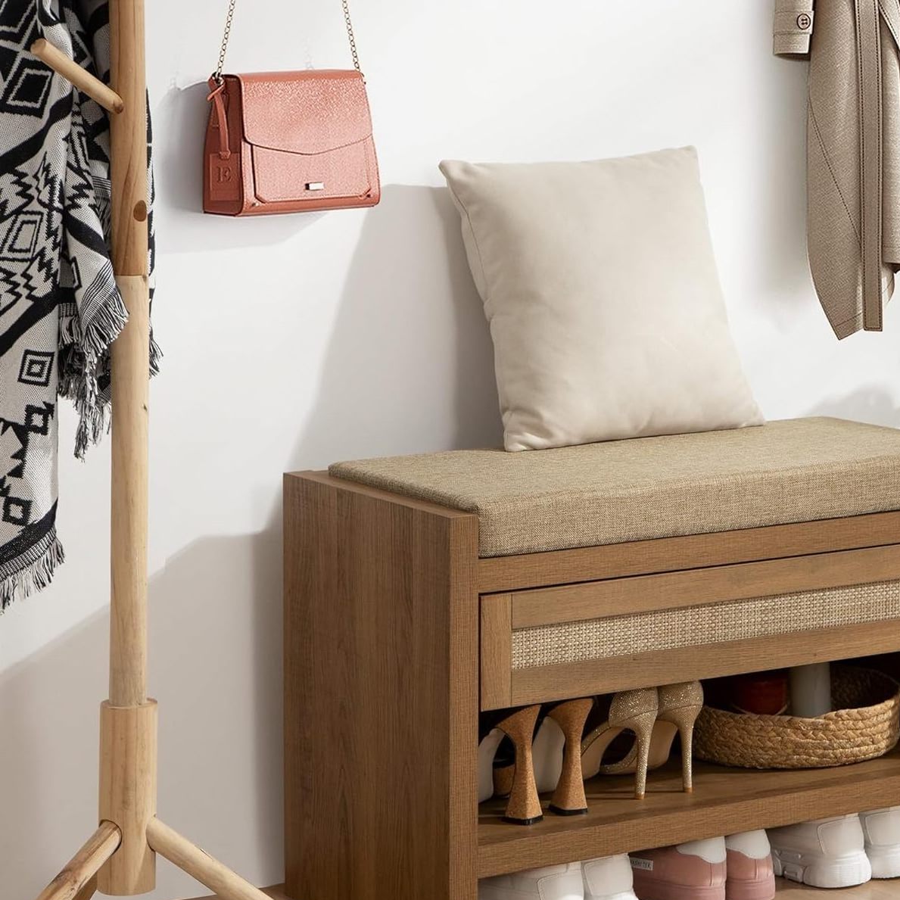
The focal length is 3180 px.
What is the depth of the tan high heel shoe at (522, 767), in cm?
451.6
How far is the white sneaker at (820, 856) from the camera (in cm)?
481.8
